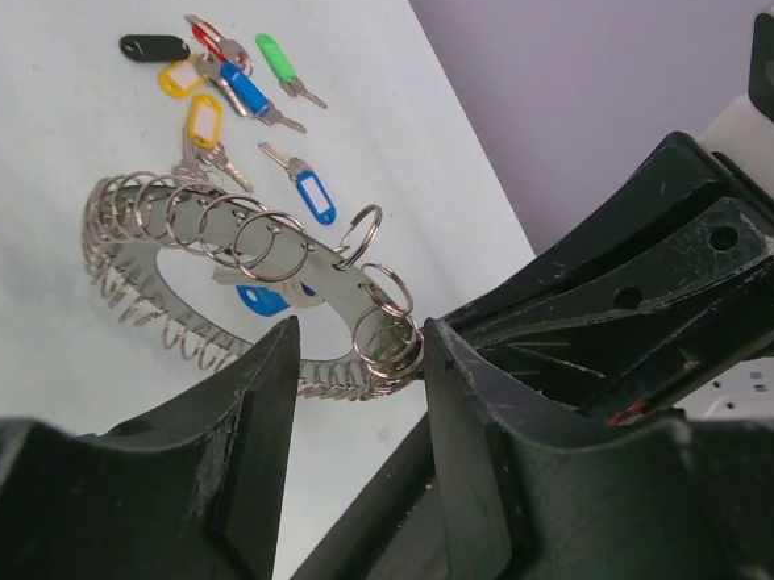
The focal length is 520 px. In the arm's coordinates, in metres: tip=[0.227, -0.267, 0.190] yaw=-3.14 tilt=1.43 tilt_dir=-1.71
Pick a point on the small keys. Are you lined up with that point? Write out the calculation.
Small keys: pixel (223, 80)
Where the gripper would land if lowered vertically: (119, 423)
Offset right in the image ≈ 0.016 m
Offset up in the image ≈ 0.251 m
Image right, in the arm's axes = (cos(yaw), sin(yaw)) = (cos(-3.14), sin(-3.14)) = (-1.000, -0.002)
Image up, in the arm's axes = (-sin(yaw), cos(yaw)) = (0.002, -1.000)
Move = offset right * image right + offset up * image up = 0.016 * (-1.000, -0.002) + 0.251 * (0.002, -1.000) = (-0.015, -0.251) m
New position = tip + move = (0.227, -0.267) + (-0.015, -0.251) = (0.212, -0.518) m
Distance to move = sqrt((-0.015)^2 + (-0.251)^2) = 0.251 m
Lined up (within 0.02 m)? 0.251 >= 0.02, so no
